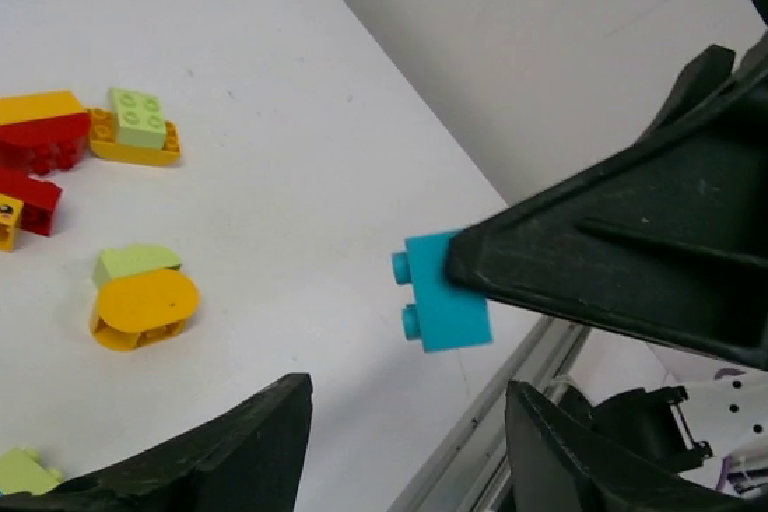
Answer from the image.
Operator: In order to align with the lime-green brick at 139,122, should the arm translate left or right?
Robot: Left.
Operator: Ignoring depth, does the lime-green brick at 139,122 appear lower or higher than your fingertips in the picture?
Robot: Higher.
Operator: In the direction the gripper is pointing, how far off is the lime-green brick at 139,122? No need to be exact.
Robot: About 28 cm.
